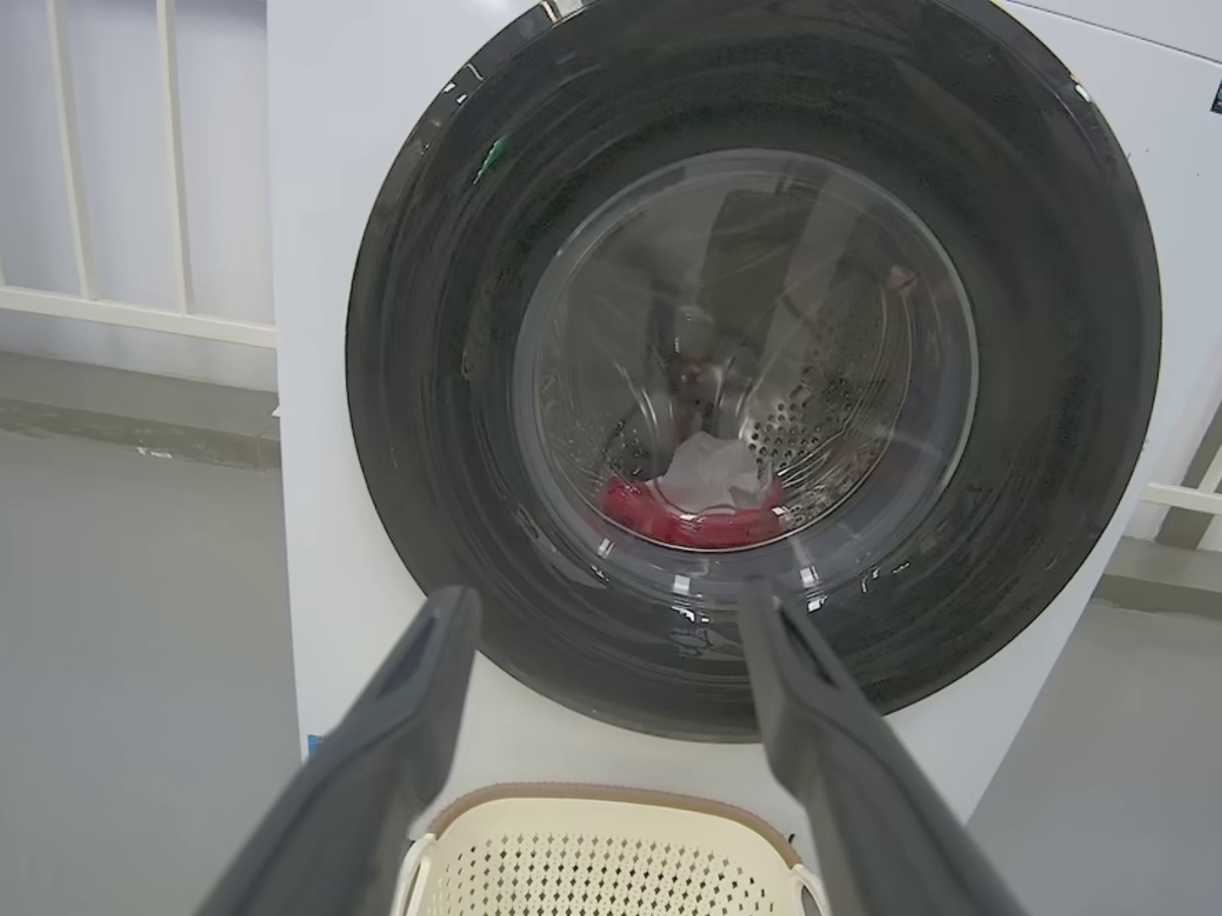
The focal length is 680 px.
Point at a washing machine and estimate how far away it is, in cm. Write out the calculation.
Location: (762, 271)
Edge pixels: (282, 422), (1174, 422)
Apparent size = 1174 − 282 = 892 px
True size ≈ 55.6 cm
Distance from the camera = focal length × true size ÷ apparent size = 680 × 55.6 ÷ 892 = 42.4 cm
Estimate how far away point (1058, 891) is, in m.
0.641
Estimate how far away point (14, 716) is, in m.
0.631
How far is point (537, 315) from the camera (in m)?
0.394
